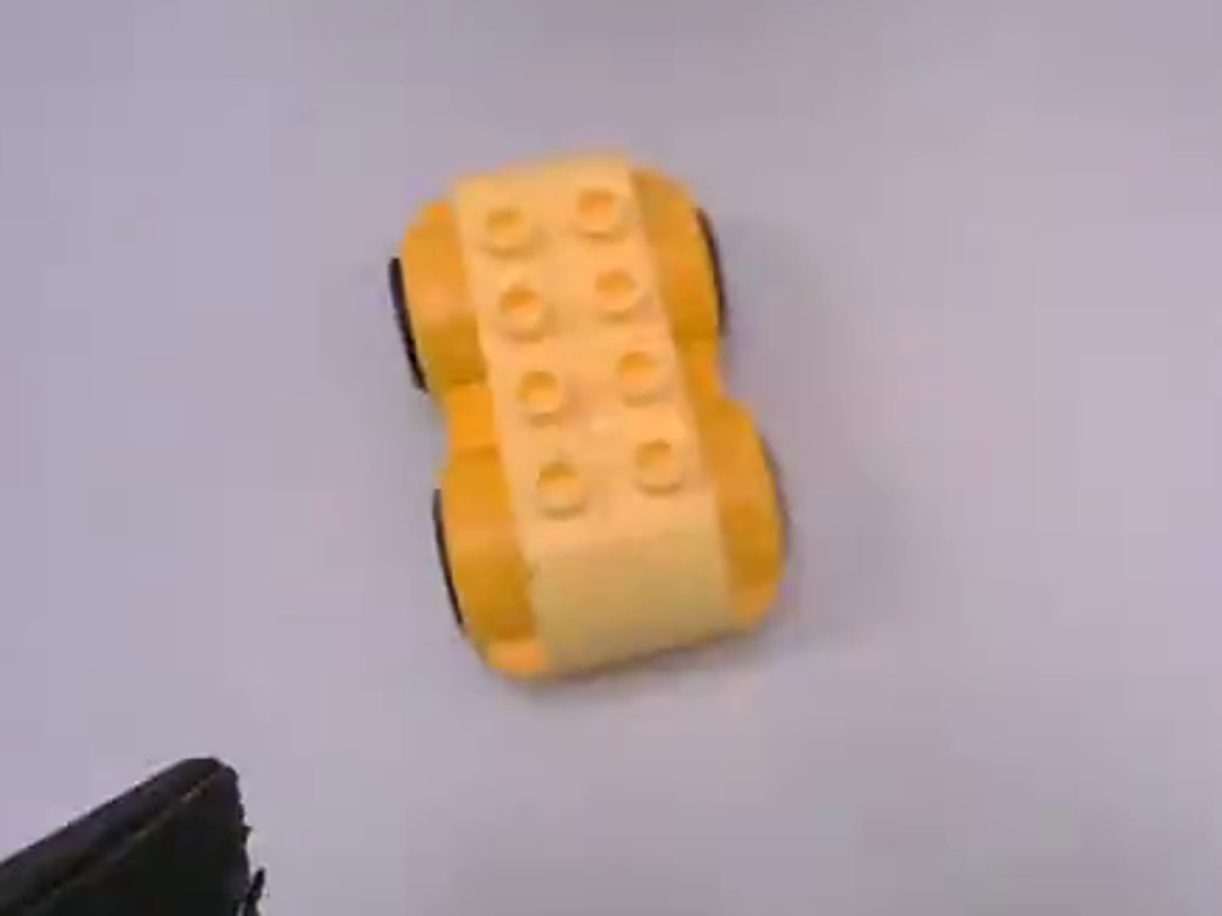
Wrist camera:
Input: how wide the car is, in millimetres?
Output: 49 mm.
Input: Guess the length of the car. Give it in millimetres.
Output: 90 mm.
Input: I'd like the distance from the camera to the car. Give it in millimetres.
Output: 182 mm.
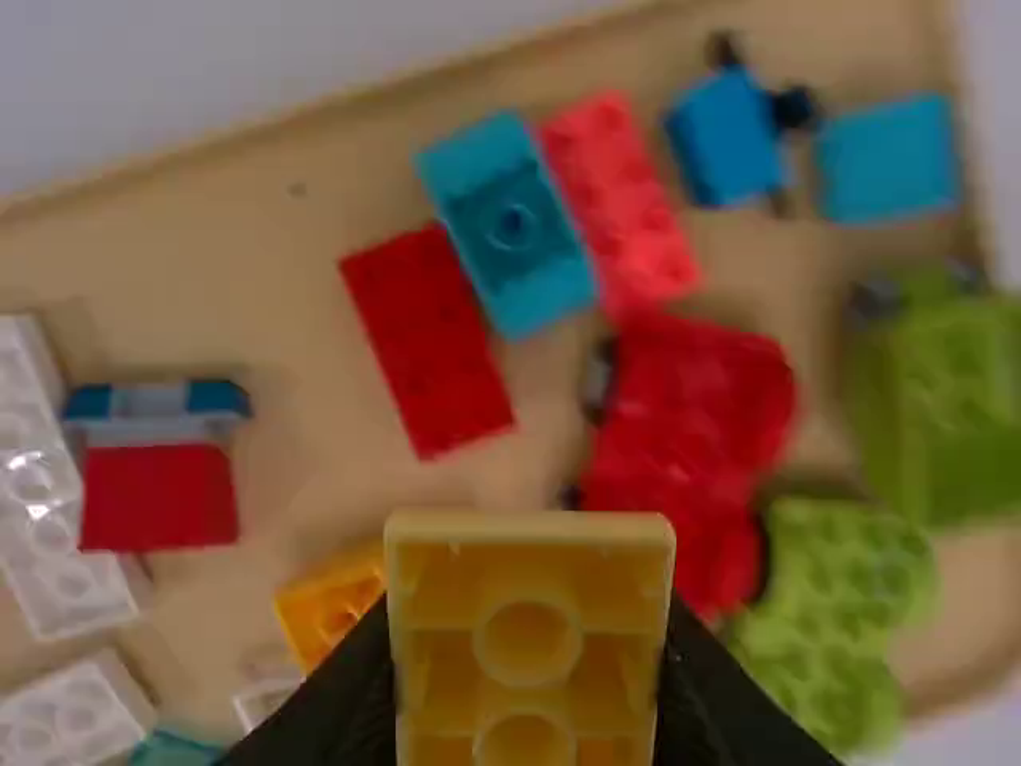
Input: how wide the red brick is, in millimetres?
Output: 33 mm.
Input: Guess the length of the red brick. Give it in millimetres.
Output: 64 mm.
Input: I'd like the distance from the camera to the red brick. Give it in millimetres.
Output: 183 mm.
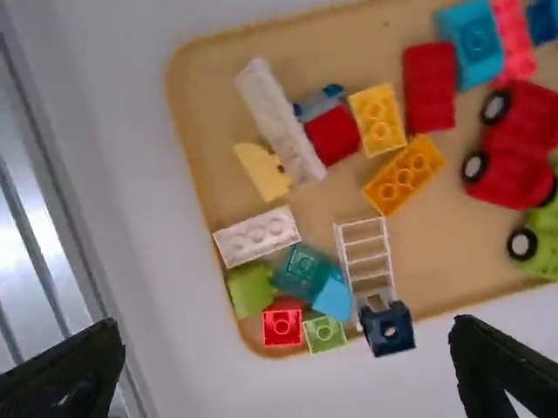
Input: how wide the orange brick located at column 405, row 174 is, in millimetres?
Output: 34 mm.
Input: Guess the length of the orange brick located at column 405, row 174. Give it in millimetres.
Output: 66 mm.
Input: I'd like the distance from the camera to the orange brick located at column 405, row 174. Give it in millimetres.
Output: 267 mm.
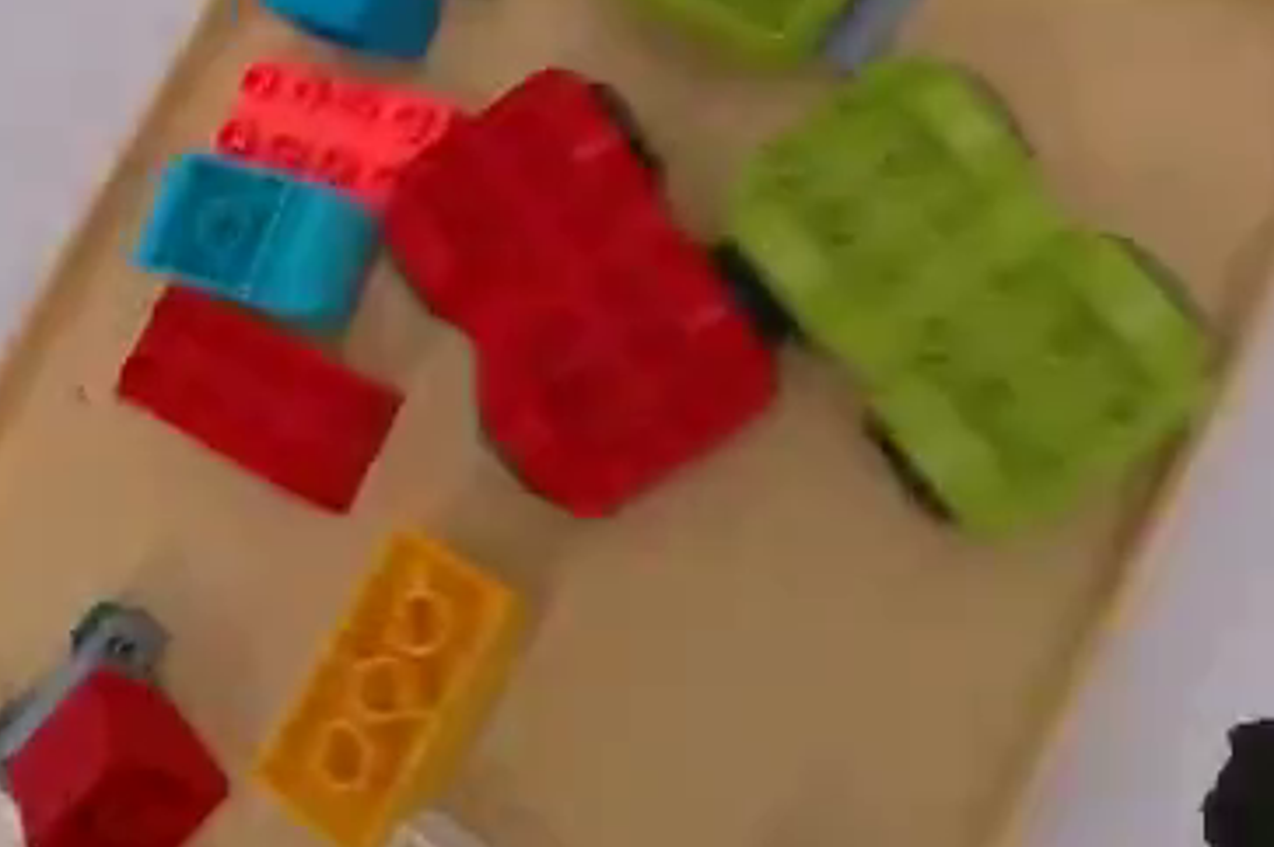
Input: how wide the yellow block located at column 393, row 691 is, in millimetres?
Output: 36 mm.
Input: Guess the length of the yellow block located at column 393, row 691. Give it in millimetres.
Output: 66 mm.
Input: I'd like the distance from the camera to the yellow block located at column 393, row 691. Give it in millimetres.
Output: 296 mm.
